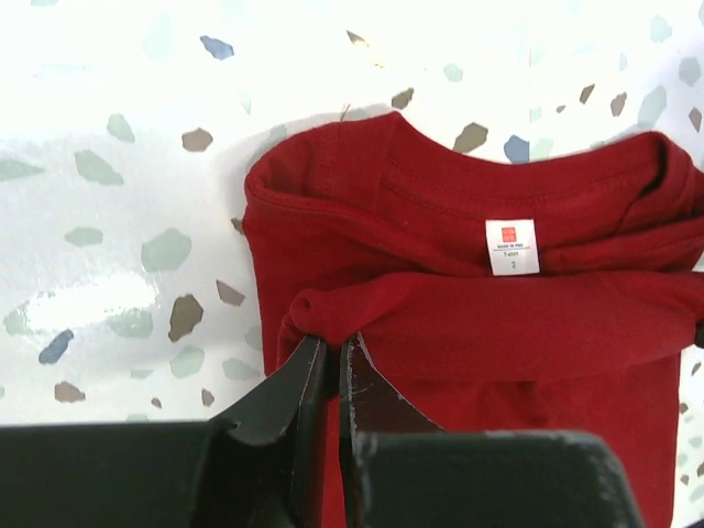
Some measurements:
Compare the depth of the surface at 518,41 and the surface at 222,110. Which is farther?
surface at 518,41
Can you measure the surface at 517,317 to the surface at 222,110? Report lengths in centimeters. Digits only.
13.7
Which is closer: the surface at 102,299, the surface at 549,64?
surface at 102,299
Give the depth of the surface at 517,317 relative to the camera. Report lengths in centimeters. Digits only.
17.3
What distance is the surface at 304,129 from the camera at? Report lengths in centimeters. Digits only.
16.1
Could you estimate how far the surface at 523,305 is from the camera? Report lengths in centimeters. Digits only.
17.6
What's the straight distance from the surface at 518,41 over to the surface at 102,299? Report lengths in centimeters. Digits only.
19.4
